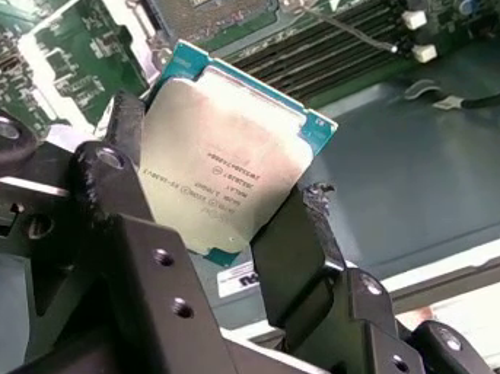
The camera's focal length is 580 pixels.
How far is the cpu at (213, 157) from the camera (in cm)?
15.0
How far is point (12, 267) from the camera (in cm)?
36.6
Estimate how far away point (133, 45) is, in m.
0.296
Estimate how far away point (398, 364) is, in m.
0.096
